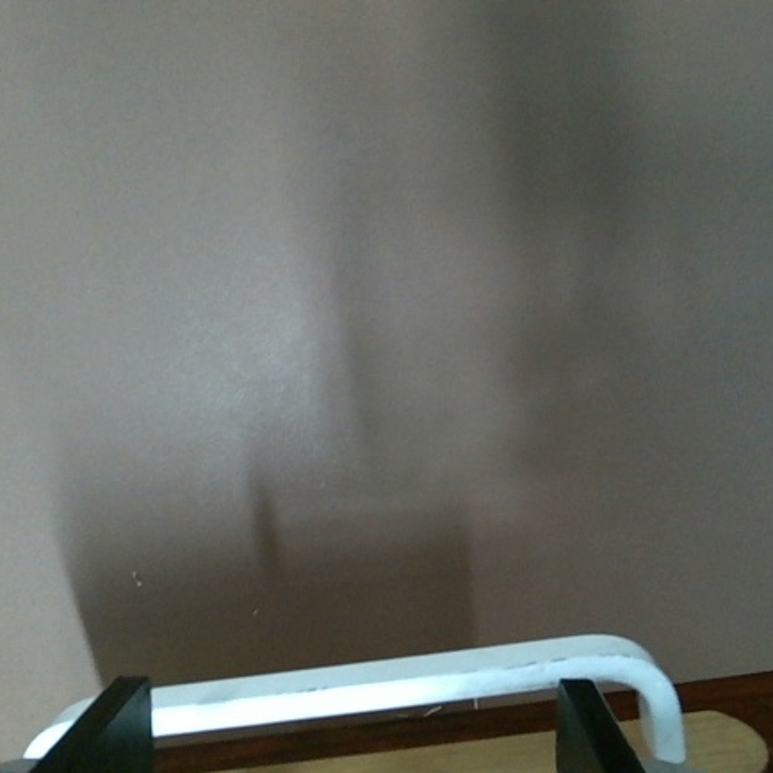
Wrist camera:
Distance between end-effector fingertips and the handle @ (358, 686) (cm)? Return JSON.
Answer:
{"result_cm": 0.3}
